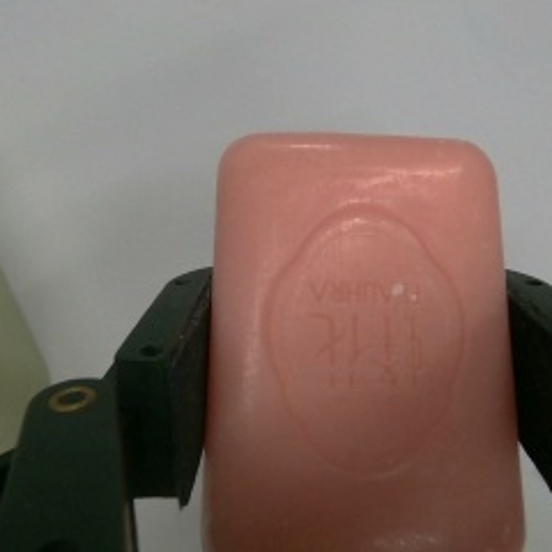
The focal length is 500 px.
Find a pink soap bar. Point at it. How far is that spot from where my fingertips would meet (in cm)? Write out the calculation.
Where the fingertips would meet: at (341, 309), depth ~ 11.4 cm
Pink soap bar: at (362, 458), depth ~ 6.9 cm
Ahead = object depth - fingertip depth = 6.9 - 11.4 = -4.5 cm
Right of the fingertips ~ -0.1 cm
Down from the fingertips ~ 1.8 cm
Straight-line distance = sqrt(ahead**2 + right**2 + down**2) = sqrt((-4.5)**2 + (-0.1)**2 + 1.8**2) = 4.8 cm
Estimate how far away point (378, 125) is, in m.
0.185
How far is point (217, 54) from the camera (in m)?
0.190
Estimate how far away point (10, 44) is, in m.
0.185
